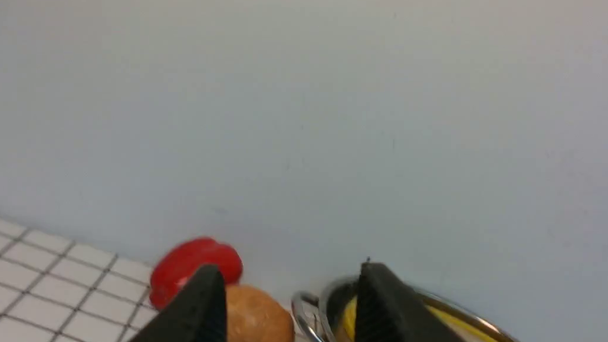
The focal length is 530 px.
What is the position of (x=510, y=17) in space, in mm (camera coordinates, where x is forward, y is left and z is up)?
(554, -211, 157)

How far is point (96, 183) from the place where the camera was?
0.566m

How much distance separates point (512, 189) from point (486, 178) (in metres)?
0.034

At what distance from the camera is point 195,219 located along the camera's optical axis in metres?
0.590

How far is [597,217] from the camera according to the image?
64.6cm

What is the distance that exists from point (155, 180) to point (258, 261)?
14.9 cm

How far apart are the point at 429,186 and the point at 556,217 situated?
16.3cm

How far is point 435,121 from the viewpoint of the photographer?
58.3 centimetres

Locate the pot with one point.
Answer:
(334, 310)

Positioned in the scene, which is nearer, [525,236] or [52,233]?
[52,233]

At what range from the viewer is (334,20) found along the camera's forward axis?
0.538 m

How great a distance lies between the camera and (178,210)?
0.584 meters

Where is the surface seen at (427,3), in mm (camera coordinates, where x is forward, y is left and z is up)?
(541, -123, 168)

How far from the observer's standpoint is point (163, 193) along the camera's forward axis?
22.70 inches

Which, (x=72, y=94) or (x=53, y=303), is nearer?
(x=53, y=303)

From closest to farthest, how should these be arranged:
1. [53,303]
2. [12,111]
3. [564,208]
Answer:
[53,303]
[12,111]
[564,208]

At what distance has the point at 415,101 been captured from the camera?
0.574 m

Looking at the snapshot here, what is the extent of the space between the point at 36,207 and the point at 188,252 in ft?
0.593
